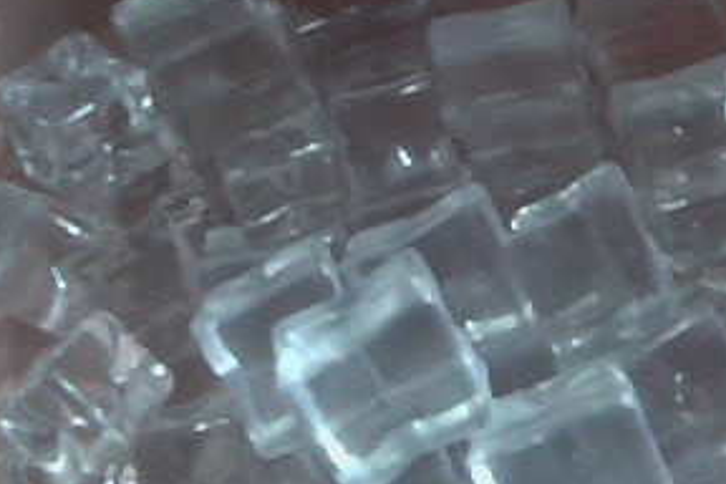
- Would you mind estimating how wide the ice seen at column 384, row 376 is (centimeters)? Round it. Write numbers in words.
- Three centimetres
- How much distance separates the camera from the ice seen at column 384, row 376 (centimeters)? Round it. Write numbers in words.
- Eighteen centimetres
